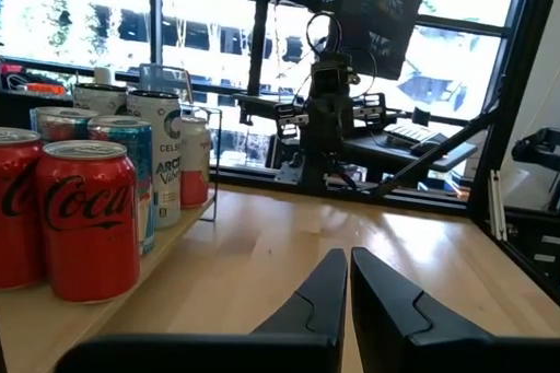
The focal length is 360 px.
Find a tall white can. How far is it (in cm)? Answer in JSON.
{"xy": [153, 105], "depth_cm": 37.9}
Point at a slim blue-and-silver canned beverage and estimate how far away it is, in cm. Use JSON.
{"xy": [127, 130], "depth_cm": 32.0}
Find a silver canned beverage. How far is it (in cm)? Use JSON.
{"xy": [101, 97], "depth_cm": 37.6}
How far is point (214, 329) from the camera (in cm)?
33.9
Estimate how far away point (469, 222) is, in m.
0.74
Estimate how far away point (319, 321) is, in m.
0.06
